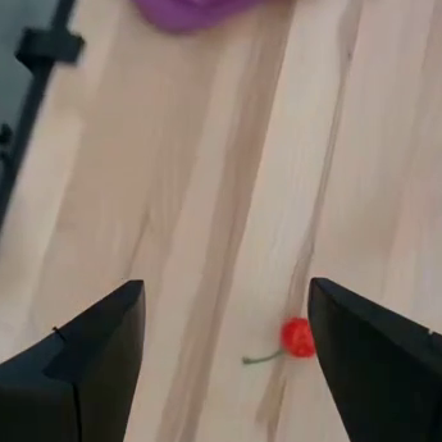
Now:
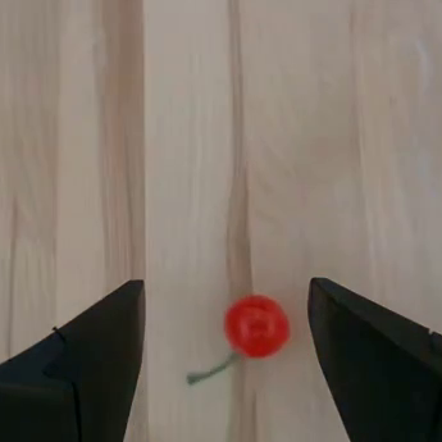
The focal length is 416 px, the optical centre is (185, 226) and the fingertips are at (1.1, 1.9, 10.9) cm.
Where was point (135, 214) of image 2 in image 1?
[233, 242]
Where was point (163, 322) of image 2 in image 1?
[235, 319]
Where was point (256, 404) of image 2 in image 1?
[285, 388]
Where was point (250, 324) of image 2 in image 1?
[299, 334]
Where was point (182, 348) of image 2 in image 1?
[244, 339]
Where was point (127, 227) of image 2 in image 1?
[225, 250]
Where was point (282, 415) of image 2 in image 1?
[301, 399]
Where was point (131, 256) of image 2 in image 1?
[223, 270]
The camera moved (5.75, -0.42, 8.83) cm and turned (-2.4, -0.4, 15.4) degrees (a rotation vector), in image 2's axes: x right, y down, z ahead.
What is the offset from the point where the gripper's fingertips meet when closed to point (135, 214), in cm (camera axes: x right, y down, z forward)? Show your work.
Same point in image 1: (233, 242)
Lens distortion: small
With the camera's turn undone = (233, 242) rotated by (2.4, 0.4, -15.4) degrees = (236, 211)
Disparity in x = 236 − 135 = 101 px
Pixels from centre = 236 − 185 = 51 px
Depth = (focal length × move right − pixels from centre × move ahead) / disparity = (416 × 5.75 − 51 × 8.83) / 101 = (2392 − 450.33) / 101 = 1941.67 / 101 = 19.2 cm
Right of the camera = (x − centre x) × depth / focal length = (135 − 185) × 19.2 / 416 = -2.3 cm
Down from the camera = (y − centre y) × depth / focal length = (214 − 226) × 19.2 / 416 = -0.6 cm
Offset = (right, down, depth) − fingertips = (-2.3, -0.6, 19.2) − (1.1, 1.9, 10.9) = (-3.4, -2.5, 8.3) cm
If I closed now, would that point be between the fingertips? no
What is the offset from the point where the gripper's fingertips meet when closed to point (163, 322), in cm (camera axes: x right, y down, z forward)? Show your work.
Same point in image 1: (235, 319)
Lens distortion: small
With the camera's turn undone = (235, 319) rotated by (2.4, 0.4, -15.4) degrees = (258, 284)
Disparity in x = 258 − 163 = 95 px
Pixels from centre = 258 − 185 = 73 px
Depth = (focal length × move right − pixels from centre × move ahead) / disparity = (416 × 5.75 − 73 × 8.83) / 95 = (2392 − 644.59) / 95 = 1747.41 / 95 = 18.4 cm
Right of the camera = (x − centre x) × depth / focal length = (163 − 185) × 18.4 / 416 = -1.0 cm
Down from the camera = (y − centre y) × depth / focal length = (322 − 226) × 18.4 / 416 = 4.2 cm
Offset = (right, down, depth) − fingertips = (-1.0, 4.2, 18.4) − (1.1, 1.9, 10.9) = (-2.1, 2.3, 7.5) cm
If I closed now, would that point be between the fingertips? no
